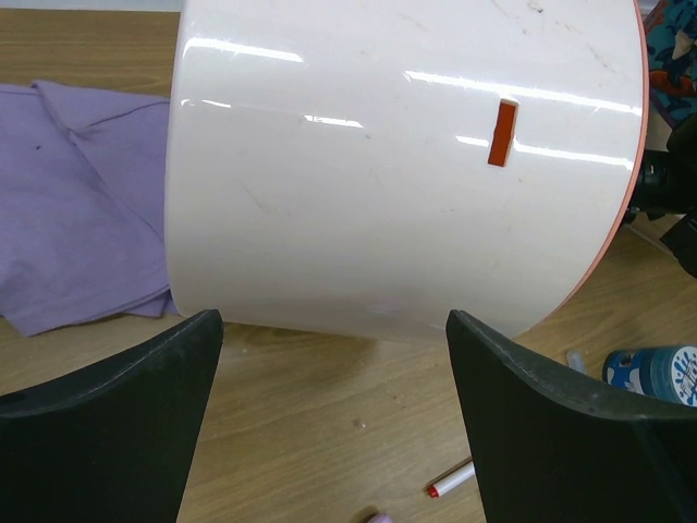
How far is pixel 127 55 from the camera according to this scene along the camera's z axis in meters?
0.368

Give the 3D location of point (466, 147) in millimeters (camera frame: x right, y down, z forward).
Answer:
(38, -40, 142)

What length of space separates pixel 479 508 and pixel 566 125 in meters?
0.333

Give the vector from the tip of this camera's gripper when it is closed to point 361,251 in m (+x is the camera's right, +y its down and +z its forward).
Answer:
(0.010, -0.024, 0.008)

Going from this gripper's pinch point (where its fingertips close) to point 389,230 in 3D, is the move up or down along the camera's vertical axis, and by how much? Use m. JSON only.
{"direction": "up", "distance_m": 0.032}

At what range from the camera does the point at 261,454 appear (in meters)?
0.319

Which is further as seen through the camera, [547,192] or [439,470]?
[439,470]

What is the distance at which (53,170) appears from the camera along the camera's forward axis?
0.957 ft

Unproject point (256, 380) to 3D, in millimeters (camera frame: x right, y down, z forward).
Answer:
(-74, 89, 331)

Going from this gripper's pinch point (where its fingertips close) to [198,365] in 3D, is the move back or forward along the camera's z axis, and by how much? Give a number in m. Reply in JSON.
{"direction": "back", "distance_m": 0.021}

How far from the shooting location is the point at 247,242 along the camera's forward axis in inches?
6.09

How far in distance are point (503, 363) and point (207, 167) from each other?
10.8cm

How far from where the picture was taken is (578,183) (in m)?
0.151

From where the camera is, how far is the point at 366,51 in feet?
0.433

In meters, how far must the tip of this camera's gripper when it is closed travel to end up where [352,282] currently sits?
0.024

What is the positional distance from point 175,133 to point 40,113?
241 mm

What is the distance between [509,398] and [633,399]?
0.025 m

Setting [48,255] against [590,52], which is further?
[48,255]

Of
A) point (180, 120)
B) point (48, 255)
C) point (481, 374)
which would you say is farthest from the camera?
point (48, 255)

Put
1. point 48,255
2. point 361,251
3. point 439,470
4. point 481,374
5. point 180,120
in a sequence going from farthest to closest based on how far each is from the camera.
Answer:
point 439,470 → point 48,255 → point 361,251 → point 180,120 → point 481,374

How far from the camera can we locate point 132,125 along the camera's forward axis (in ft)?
1.024

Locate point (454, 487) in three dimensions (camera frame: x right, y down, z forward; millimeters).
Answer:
(87, 186, 357)

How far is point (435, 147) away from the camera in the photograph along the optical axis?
0.140 meters

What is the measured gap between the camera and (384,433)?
1.153 ft

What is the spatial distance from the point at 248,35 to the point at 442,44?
61 millimetres

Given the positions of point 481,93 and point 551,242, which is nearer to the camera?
point 481,93

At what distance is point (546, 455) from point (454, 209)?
0.091 meters
